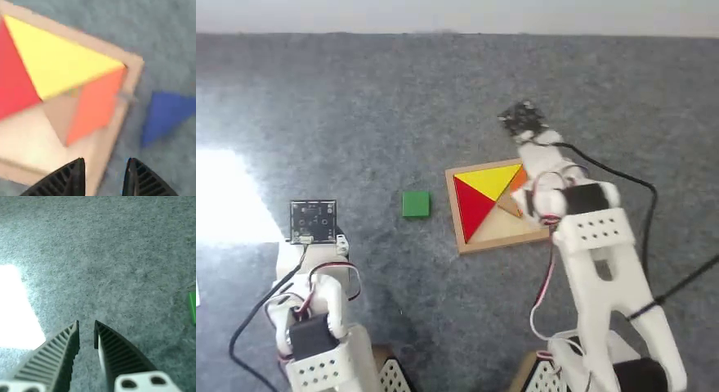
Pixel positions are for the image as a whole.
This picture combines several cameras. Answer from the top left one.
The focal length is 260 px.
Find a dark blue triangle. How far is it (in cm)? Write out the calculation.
Pixel: (168, 111)
Edges: (155, 91), (176, 126)
Size in pixels = sqrt((176 - 155)**2 + (126 - 91)**2) = 41 px
Physical size ~ 3.5 cm
Distance from the camera = focal length * physical size / size in pixels = 260 * 3.5 / 41 = 22.2 cm
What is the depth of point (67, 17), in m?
0.22
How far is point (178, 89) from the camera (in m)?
0.23
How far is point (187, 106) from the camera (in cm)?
22.8
